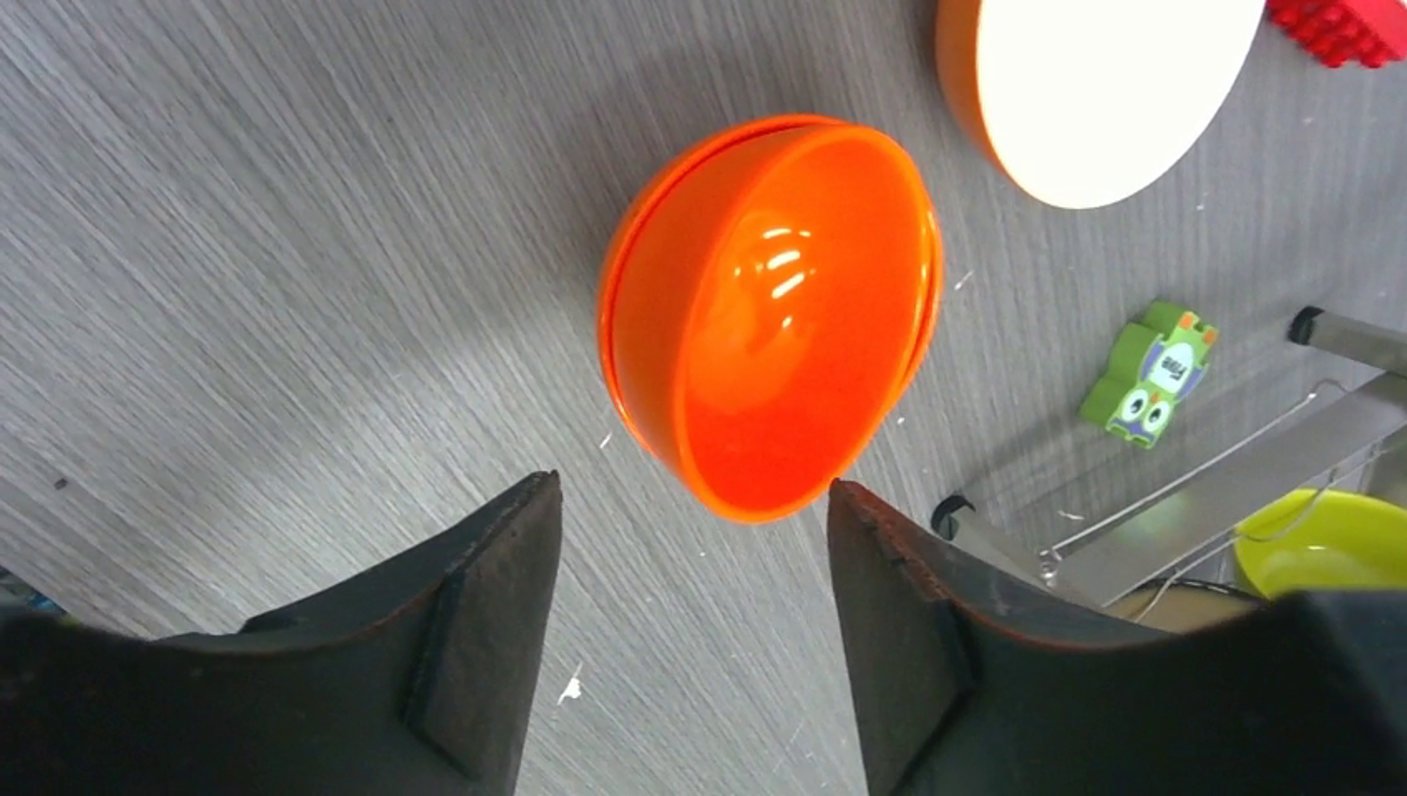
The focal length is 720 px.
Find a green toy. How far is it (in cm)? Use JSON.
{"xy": [1155, 372], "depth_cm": 35.6}
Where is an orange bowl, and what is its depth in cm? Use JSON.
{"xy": [769, 305], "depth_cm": 22.6}
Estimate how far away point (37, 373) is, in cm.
19.1
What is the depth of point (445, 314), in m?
0.23
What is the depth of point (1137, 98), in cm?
23.1
